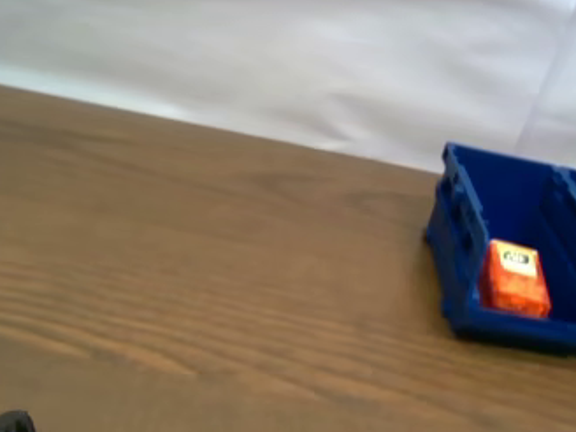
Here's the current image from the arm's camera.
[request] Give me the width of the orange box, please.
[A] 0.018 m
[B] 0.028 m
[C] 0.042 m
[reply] C
